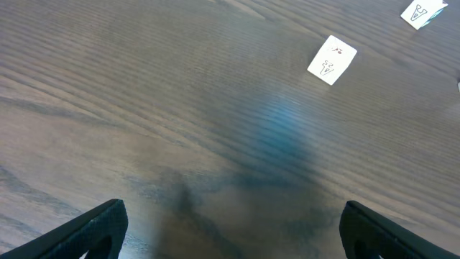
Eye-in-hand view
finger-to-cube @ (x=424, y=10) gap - 0.367 metres
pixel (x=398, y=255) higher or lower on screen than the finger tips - lower
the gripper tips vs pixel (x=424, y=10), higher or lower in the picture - lower
